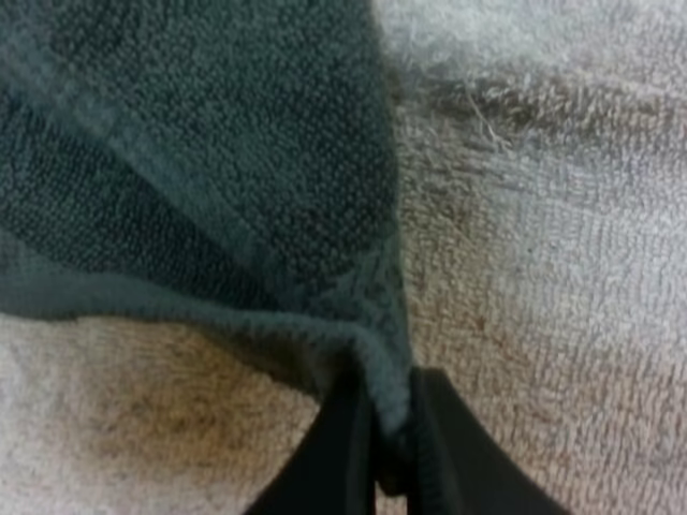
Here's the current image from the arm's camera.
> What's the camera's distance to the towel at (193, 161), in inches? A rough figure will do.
Estimated at 5in.
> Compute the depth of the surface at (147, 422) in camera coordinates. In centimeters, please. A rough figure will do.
16cm, roughly.
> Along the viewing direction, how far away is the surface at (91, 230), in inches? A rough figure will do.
Approximately 6in.
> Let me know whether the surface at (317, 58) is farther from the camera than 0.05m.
Yes
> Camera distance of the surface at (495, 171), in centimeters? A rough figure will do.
Somewhere near 15cm.
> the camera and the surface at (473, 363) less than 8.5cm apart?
No
